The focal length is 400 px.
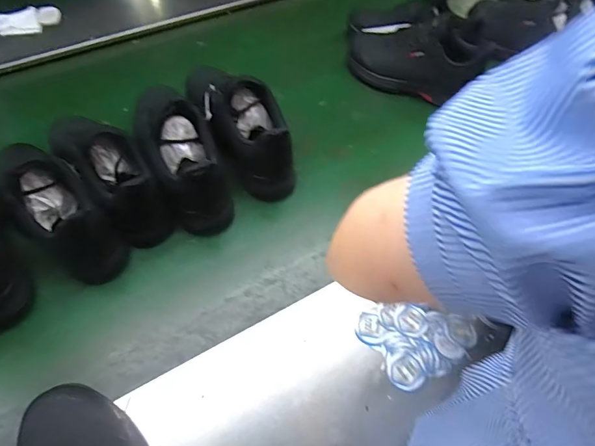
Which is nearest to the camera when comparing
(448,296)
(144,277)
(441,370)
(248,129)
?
(448,296)

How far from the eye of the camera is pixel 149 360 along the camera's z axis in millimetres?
547

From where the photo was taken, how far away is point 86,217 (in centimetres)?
54.2

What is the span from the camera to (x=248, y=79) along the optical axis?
2.168 feet

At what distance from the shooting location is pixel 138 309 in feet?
1.947

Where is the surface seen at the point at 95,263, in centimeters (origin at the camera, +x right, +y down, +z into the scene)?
(-30.0, 6.1, 58.7)

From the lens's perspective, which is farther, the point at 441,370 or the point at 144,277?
the point at 144,277

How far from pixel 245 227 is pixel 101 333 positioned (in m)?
0.273

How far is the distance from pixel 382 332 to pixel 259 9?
0.891m

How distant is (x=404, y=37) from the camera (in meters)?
0.865

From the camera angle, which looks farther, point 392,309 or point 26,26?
point 26,26

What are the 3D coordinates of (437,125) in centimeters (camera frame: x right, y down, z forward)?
(6.4, -4.4, 19.2)

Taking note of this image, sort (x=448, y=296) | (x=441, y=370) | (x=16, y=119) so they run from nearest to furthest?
(x=448, y=296) → (x=441, y=370) → (x=16, y=119)

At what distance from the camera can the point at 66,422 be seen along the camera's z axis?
1.338 ft

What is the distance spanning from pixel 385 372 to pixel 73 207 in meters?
0.508

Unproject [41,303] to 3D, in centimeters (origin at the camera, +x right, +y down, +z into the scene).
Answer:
(-37.5, 11.8, 57.3)

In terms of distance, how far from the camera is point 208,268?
0.630 metres

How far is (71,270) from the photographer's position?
57.5cm

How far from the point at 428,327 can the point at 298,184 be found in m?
0.327

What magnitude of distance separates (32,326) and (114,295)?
0.118 m

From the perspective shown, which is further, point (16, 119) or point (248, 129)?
point (16, 119)

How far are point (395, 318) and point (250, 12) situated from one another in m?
0.875

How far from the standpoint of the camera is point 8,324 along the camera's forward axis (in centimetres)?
55.3
